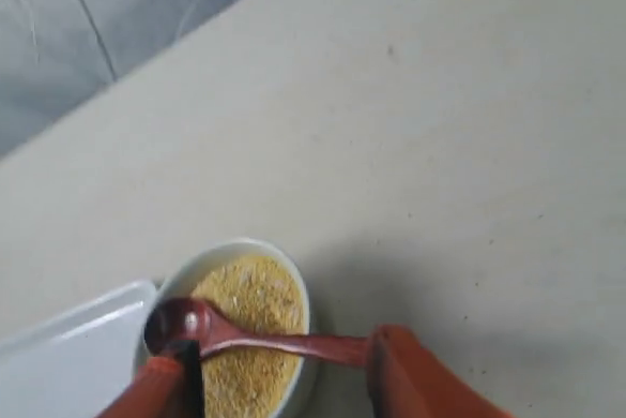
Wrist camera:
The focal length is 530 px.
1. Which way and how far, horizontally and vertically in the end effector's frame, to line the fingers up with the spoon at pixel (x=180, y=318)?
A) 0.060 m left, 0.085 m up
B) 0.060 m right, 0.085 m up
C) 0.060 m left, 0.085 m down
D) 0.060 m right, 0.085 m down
C) 0.060 m left, 0.085 m down
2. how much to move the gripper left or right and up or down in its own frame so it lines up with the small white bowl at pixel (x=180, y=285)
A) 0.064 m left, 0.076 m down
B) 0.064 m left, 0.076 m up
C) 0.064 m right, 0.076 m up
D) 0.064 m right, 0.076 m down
A) 0.064 m left, 0.076 m down
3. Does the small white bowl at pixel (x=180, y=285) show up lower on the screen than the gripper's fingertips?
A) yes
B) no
B) no
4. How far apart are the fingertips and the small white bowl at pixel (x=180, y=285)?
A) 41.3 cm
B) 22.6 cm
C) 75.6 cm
B) 22.6 cm
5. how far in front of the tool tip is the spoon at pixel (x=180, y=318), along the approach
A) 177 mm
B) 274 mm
A) 177 mm
